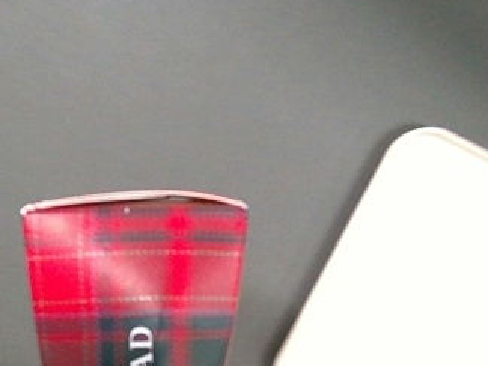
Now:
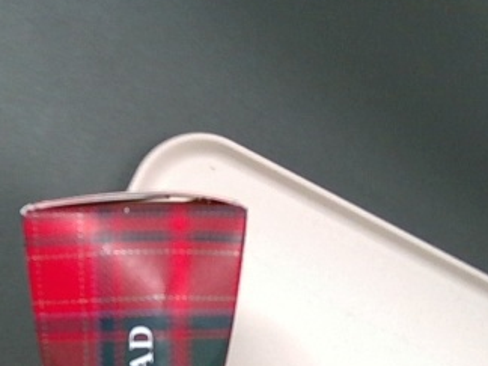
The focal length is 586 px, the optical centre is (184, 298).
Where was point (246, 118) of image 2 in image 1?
[449, 112]
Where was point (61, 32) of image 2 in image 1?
[339, 63]
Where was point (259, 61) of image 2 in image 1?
[461, 73]
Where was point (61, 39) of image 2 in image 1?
[338, 68]
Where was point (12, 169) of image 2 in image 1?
[306, 153]
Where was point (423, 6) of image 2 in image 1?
out of view
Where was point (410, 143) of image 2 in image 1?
out of view
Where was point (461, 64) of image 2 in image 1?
out of view
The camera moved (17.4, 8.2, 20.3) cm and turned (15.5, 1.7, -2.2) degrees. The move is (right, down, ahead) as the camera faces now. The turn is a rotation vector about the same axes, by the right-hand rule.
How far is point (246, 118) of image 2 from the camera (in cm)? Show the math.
Match in image 1: (449, 112)
Lens distortion: small
With the camera's turn undone = (449, 112) rotated by (-15.5, -1.7, 2.2) degrees = (421, 287)
Disparity in x = 421 − 246 = 175 px
Pixels from centre = 421 − 184 = 237 px
Depth = (focal length × move right − pixels from centre × move ahead) / disparity = (586 × 17.4 − 237 × 20.3) / 175 = (10196.4 − 4811.1) / 175 = 5385.3 / 175 = 30.8 cm
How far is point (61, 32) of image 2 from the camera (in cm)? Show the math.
Match in image 1: (339, 63)
Lens distortion: small
With the camera's turn undone = (339, 63) rotated by (-15.5, -1.7, 2.2) degrees = (316, 239)
Disparity in x = 316 − 61 = 255 px
Pixels from centre = 316 − 184 = 132 px
Depth = (focal length × move right − pixels from centre × move ahead) / disparity = (586 × 17.4 − 132 × 20.3) / 255 = (10196.4 − 2679.6) / 255 = 7516.8 / 255 = 29.5 cm
